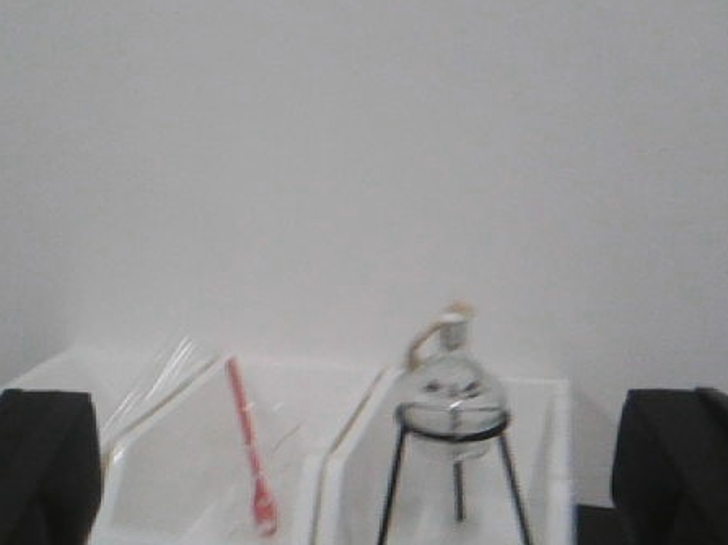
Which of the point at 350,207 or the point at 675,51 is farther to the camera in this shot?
the point at 350,207

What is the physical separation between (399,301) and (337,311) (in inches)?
2.23

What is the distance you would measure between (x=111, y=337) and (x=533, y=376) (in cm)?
39.2

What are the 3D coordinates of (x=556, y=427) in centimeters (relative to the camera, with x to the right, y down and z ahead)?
(13.6, 10.9, 57.9)

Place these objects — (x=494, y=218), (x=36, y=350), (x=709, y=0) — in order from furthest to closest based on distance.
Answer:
(x=36, y=350) > (x=494, y=218) > (x=709, y=0)

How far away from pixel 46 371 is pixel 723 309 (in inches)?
23.19

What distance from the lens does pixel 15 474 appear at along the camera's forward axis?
96mm

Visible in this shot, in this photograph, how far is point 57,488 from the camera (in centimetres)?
10.1

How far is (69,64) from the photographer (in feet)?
2.334

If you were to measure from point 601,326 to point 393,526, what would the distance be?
8.99 inches

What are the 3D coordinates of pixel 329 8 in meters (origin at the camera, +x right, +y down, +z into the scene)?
(-0.028, -0.215, 0.647)

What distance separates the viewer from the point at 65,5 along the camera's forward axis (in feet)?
2.296

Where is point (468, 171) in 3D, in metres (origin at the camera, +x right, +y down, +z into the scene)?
(0.085, -0.082, 0.651)

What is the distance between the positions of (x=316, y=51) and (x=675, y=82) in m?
0.280

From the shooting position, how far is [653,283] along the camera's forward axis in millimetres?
638

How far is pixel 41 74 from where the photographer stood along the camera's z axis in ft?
2.363

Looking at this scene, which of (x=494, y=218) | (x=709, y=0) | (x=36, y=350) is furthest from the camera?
(x=36, y=350)

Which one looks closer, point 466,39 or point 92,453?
point 92,453

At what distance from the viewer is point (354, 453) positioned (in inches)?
22.16

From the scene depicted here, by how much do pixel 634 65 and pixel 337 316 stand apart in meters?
0.317

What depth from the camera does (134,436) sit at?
0.596 metres

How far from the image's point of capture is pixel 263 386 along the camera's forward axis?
725 millimetres
